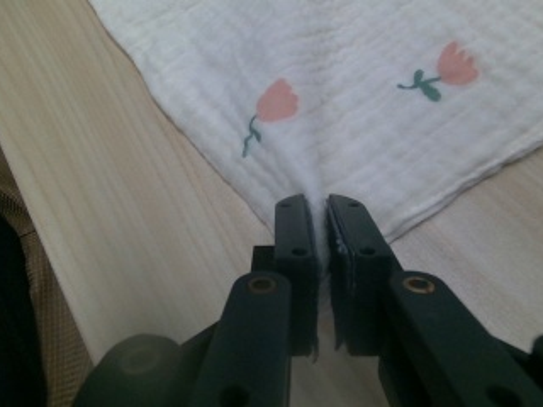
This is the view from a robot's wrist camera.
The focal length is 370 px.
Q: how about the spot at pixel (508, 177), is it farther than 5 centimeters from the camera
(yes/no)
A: yes
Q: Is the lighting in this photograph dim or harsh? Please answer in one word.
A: Dim
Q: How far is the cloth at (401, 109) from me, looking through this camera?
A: 12.7 centimeters
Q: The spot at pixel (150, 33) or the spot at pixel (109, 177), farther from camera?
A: the spot at pixel (150, 33)
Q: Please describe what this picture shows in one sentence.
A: The picture shows a gripper holding the corner of a white cloth decorated with pink flowers on a light wood-grain surface.
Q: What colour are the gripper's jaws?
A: The gripper's jaws are black.
